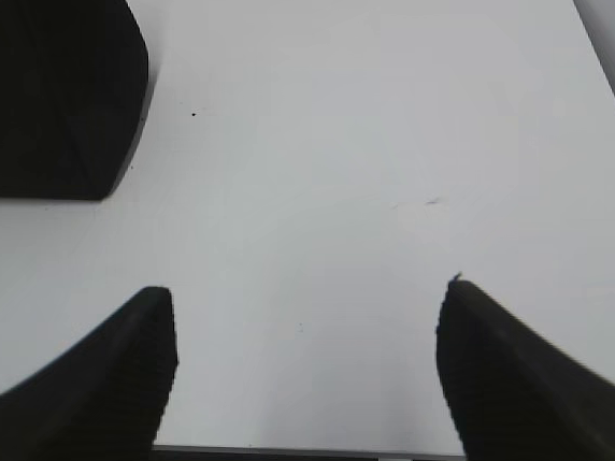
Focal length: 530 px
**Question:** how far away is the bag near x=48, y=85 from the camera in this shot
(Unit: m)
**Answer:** It's roughly 0.330 m from the lens.

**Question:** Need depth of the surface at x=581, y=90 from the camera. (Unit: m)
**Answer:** That's 0.465 m.

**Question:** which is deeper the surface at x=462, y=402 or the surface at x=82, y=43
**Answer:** The surface at x=82, y=43 is the more distant one.

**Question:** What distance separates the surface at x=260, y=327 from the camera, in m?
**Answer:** 0.346 m from the camera.

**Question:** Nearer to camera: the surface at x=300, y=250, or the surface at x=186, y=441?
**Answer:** Closer: the surface at x=186, y=441

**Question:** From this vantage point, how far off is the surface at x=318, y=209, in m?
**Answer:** The camera is 0.398 m from the surface at x=318, y=209.

